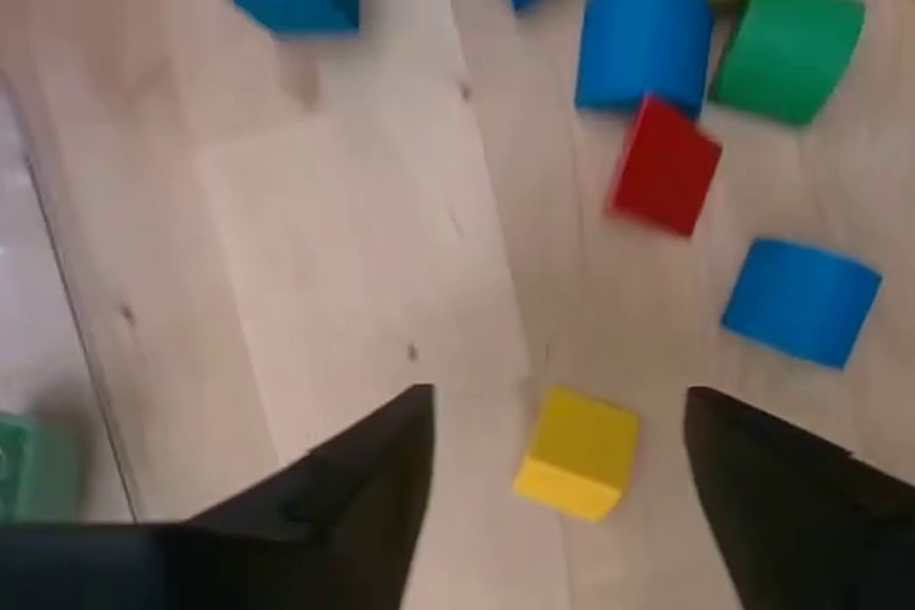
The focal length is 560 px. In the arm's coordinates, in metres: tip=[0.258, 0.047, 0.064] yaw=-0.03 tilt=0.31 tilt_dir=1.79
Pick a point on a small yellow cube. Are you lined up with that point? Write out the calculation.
Small yellow cube: at (576, 454)
Spot straight below the gripper: (566, 363)
Gap right in the image ≈ 0.003 m
Gap up in the image ≈ -0.027 m
Image right, in the arm's axes = (cos(yaw), sin(yaw)) = (cos(-0.03), sin(-0.03)) = (1.000, -0.030)
Image up, in the arm's axes = (-sin(yaw), cos(yaw)) = (0.030, 1.000)
Move = gap right * image right + gap up * image up = 0.003 * (1.000, -0.030) + (-0.027) * (0.030, 1.000) = (0.002, -0.027) m
Goal = tip + move = (0.258, 0.047) + (0.002, -0.027) = (0.260, 0.020) m
Distance to move = sqrt(0.002^2 + (-0.027)^2) = 0.027 m
Lined up (within 0.02 m)? 0.027 >= 0.02, so no
